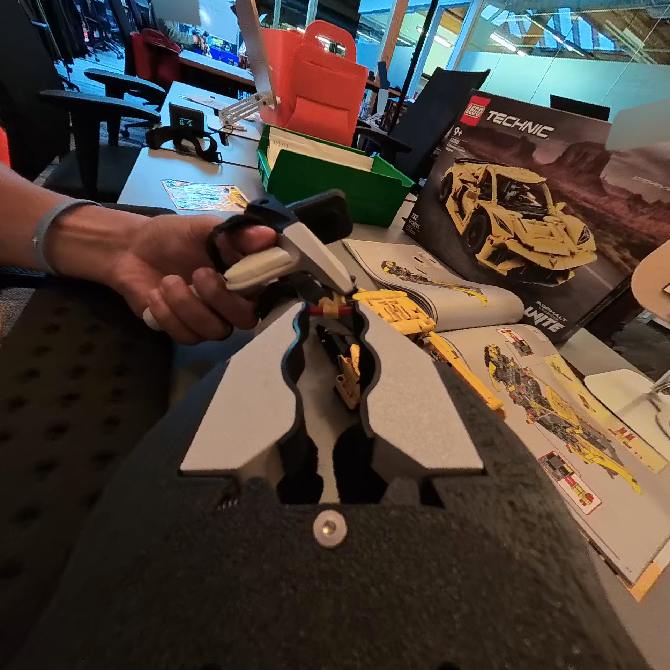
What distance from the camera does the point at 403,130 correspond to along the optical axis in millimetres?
1375

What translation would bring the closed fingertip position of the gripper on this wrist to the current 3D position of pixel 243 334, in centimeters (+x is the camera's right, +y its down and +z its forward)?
(-9.0, 1.5, 12.7)

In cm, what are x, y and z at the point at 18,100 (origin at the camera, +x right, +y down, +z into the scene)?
(-79.0, -58.5, 70.2)

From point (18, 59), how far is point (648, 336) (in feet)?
13.105

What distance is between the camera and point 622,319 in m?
1.878

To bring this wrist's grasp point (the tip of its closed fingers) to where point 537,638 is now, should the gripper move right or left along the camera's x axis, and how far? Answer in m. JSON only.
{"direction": "right", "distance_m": 0.029}

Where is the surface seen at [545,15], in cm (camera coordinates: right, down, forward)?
(281.0, -427.0, 375.7)

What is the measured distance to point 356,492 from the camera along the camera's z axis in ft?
0.650

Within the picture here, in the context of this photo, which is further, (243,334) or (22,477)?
(243,334)

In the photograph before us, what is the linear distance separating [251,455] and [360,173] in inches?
22.57

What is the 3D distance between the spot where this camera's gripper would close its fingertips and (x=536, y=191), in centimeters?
46.5

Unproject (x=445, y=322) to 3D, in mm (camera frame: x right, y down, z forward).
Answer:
(139, -16, 352)

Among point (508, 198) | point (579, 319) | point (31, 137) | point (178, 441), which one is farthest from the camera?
point (31, 137)

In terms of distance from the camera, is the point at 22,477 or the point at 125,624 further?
the point at 22,477

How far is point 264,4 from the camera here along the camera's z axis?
4.979 meters

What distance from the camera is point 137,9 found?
272.2cm

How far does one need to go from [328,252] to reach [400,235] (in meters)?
0.525

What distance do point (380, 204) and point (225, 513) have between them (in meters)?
0.631

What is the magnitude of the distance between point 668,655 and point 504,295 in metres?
0.363

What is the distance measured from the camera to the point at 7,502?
0.131m

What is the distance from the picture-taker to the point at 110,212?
0.226 metres

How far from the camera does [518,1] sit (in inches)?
155.32

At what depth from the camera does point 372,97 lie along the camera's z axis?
4.040 metres

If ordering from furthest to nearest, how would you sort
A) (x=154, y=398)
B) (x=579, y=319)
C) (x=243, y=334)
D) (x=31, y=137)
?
1. (x=31, y=137)
2. (x=579, y=319)
3. (x=243, y=334)
4. (x=154, y=398)

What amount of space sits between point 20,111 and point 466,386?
3.879ft

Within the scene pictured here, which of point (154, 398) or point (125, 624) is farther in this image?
point (154, 398)

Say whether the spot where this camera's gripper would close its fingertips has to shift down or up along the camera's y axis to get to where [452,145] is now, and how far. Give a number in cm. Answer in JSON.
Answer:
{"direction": "up", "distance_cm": 34.3}
